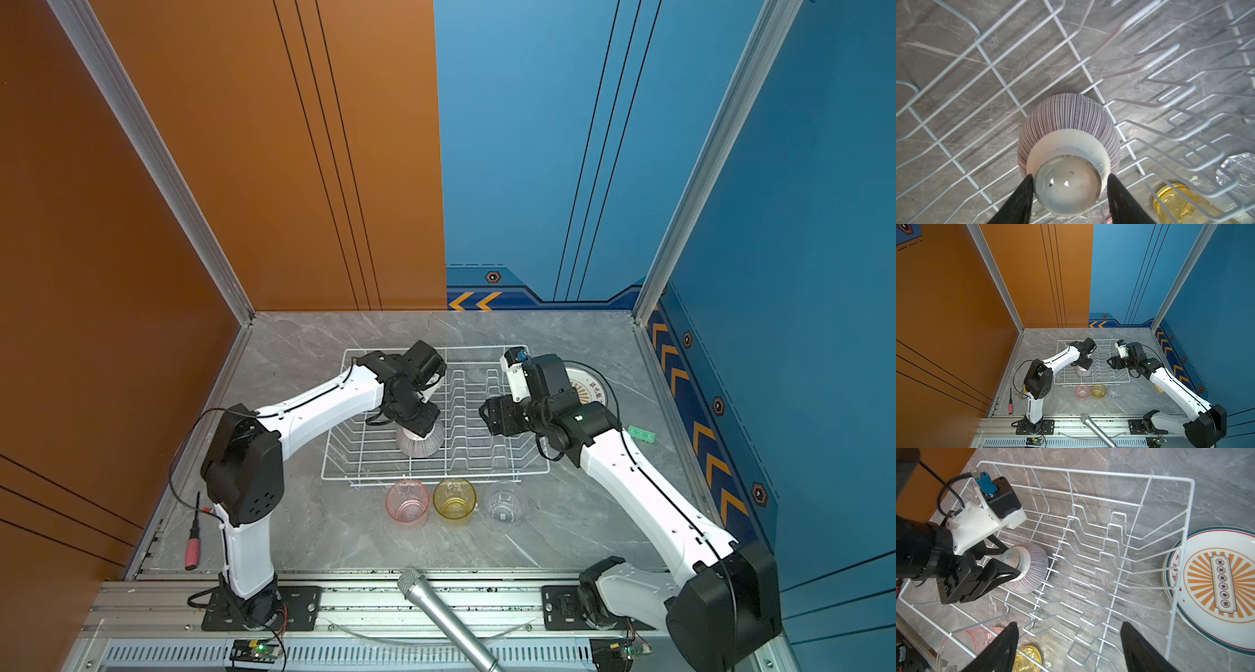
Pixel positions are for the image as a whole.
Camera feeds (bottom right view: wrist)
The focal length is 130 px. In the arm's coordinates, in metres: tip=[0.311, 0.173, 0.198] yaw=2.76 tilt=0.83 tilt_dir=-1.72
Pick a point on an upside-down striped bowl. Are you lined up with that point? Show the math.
Upside-down striped bowl: at (1031, 568)
Spot straight below the gripper: (1091, 611)
Gap right in the image ≈ -0.113 m
Gap up in the image ≈ 0.080 m
Image right, in the arm's axes = (cos(yaw), sin(yaw)) = (cos(2.76), sin(2.76)) = (-0.928, 0.372)
Image up, in the arm's axes = (-sin(yaw), cos(yaw)) = (-0.372, -0.928)
Move = gap right · image right + gap up · image up = -0.113 · (-0.928, 0.372) + 0.080 · (-0.372, -0.928) = (0.075, -0.116) m
Goal = tip + move = (0.311, 0.173) + (0.075, -0.116) = (0.386, 0.057) m
Length of the move = √(0.075² + (-0.116)²) = 0.138 m
Lined up (within 0.02 m)? 0.138 ≥ 0.02, so no
